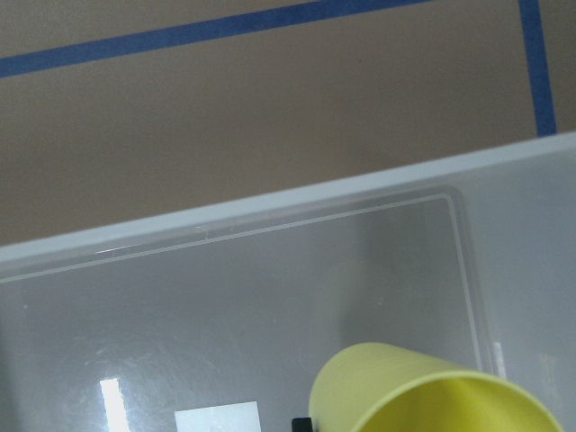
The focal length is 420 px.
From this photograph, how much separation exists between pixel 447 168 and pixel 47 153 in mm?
211

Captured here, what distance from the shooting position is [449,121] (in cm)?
21.7

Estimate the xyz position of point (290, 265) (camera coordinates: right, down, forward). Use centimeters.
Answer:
(0.1, 2.5, 22.1)

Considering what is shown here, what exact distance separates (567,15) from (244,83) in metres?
0.17

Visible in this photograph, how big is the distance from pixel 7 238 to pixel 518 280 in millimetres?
273

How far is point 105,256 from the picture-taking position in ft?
0.73

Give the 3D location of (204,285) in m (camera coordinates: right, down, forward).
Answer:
(-0.045, 0.036, 0.223)

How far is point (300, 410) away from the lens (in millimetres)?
225

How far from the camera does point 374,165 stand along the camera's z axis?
21.9 cm

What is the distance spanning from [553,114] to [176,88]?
0.20m

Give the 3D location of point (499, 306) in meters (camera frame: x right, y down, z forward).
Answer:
(0.111, 0.046, 0.220)

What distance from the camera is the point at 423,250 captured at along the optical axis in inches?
8.63

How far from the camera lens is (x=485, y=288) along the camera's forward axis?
0.721 ft

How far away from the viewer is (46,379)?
0.23 m

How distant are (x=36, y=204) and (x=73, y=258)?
35 mm

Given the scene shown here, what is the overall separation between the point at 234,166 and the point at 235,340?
0.09 meters

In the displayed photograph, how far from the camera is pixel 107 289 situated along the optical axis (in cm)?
22.4

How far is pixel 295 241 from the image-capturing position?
221mm
